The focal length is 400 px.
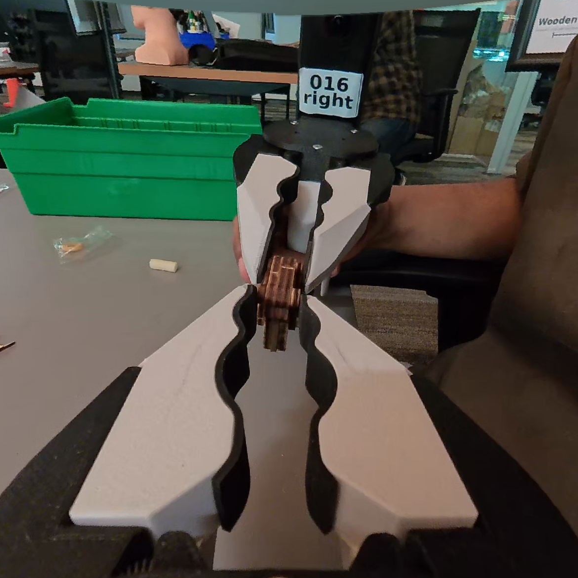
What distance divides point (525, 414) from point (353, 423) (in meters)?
0.173

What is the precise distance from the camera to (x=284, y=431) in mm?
228

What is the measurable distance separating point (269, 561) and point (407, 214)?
0.949 ft

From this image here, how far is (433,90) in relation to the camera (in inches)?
84.36

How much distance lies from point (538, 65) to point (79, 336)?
770 mm

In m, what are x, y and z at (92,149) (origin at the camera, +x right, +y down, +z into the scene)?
(-0.213, -0.147, 0.451)

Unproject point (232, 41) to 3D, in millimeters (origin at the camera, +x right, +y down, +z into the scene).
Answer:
(-209, -887, 1572)

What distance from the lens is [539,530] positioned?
59 mm

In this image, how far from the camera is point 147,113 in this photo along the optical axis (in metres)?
0.619

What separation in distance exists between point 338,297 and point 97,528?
12.46 inches

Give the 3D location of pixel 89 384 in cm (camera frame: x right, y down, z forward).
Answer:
(-13.0, 6.4, 25.3)

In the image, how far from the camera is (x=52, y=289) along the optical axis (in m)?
0.351

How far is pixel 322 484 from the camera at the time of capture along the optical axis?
7.1cm

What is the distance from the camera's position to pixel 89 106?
615mm

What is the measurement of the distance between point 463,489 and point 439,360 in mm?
262

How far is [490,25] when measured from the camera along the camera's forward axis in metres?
4.264

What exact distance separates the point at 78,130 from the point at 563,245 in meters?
0.451

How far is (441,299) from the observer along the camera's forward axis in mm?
413
